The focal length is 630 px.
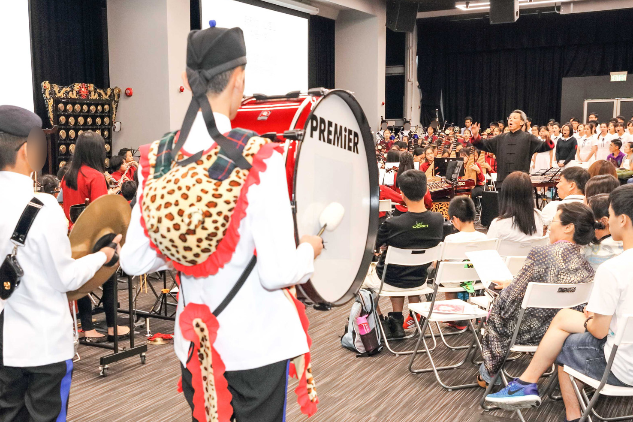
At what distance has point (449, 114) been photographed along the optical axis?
19907mm

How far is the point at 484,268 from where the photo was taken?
3446 mm

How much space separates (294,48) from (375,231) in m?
11.6

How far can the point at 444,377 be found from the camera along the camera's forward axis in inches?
154

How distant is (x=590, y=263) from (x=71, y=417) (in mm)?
2921

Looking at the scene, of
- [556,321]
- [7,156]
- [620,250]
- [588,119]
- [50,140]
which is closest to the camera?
[7,156]

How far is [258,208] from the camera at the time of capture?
4.63 feet

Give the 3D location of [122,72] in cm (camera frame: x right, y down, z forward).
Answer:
(-300, -214, 961)

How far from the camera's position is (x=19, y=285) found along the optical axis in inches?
74.9

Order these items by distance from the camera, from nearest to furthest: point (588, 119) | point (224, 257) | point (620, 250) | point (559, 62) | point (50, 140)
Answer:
1. point (224, 257)
2. point (620, 250)
3. point (50, 140)
4. point (588, 119)
5. point (559, 62)

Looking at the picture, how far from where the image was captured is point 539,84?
18888 mm

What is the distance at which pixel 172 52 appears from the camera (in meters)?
9.19

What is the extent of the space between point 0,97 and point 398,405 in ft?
19.7

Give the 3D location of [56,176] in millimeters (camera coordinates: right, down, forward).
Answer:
(-3317, -447, 7832)

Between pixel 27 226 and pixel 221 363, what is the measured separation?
0.79 meters

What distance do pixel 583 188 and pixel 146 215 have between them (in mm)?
4197

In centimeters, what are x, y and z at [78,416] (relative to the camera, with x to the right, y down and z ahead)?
(-127, 110, 324)

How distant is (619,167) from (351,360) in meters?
8.05

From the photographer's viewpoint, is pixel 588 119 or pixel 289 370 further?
pixel 588 119

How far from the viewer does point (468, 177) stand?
9.14m

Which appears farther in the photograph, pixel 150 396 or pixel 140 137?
pixel 140 137

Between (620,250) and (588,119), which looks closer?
(620,250)

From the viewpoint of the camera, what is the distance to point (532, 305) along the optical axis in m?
3.10
